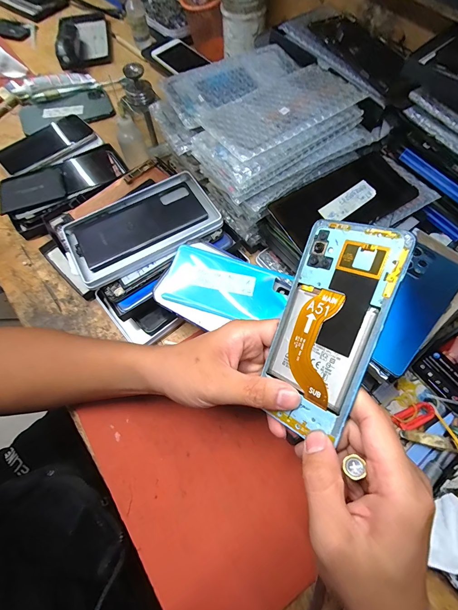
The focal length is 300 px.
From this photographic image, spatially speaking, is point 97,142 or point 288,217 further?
point 97,142

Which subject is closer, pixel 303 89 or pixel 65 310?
pixel 303 89

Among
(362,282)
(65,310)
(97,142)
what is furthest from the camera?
(97,142)

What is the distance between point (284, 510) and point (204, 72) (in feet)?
1.588

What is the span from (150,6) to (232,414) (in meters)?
0.774

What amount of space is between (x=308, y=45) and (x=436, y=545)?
1.775 ft

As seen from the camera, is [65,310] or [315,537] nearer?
[315,537]

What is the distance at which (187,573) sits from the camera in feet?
0.862

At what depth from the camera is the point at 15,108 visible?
20.10 inches

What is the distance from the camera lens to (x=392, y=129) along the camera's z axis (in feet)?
1.271

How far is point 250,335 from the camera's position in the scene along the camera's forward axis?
242 mm

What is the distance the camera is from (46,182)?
42.2cm

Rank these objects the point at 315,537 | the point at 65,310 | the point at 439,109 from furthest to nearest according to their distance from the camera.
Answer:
the point at 65,310, the point at 439,109, the point at 315,537

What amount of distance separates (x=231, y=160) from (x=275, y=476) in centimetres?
31.7

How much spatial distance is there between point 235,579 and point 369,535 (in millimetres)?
160

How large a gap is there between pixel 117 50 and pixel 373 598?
0.839 meters

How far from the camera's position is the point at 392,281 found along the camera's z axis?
19.1 centimetres

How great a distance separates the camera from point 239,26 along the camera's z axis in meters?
0.461

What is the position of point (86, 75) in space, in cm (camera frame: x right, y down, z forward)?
(-26.5, -42.6, 55.3)

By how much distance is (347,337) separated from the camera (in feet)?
0.672

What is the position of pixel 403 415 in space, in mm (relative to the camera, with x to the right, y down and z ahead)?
(182, 115, 311)

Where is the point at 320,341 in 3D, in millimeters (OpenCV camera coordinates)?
(67, 27, 217)

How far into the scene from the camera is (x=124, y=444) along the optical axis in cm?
30.6
